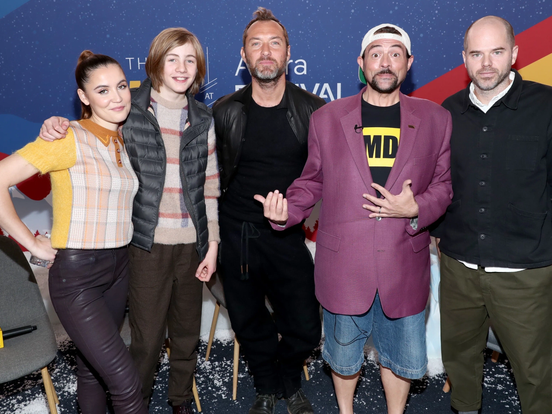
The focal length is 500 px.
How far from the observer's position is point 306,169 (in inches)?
103

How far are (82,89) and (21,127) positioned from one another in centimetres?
162

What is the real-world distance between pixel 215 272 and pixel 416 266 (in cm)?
137

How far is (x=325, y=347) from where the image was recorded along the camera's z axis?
2720 millimetres

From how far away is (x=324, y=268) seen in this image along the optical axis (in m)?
2.52

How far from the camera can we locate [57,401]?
3.19m

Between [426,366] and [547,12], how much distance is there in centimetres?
248

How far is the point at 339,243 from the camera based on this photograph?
2443 millimetres

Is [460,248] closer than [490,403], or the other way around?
[460,248]

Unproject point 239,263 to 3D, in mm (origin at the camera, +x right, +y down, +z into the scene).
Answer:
(-207, 326, 2875)

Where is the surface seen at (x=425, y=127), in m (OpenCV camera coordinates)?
(0.73, -0.39, 2.39)

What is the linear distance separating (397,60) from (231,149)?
998 mm

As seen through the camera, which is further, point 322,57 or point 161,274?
point 322,57

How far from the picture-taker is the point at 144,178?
97.2 inches

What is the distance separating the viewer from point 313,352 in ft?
12.5

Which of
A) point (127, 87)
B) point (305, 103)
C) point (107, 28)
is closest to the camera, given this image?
point (127, 87)

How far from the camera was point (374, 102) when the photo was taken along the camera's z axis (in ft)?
8.15

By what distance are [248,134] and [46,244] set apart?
1174 millimetres

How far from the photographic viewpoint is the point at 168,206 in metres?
2.55

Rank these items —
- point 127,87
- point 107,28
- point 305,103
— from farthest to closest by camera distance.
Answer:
point 107,28, point 305,103, point 127,87

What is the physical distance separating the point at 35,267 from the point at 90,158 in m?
2.18

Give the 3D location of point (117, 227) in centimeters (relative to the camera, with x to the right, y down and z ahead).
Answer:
(-73, 9, 233)

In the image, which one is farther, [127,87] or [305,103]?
[305,103]
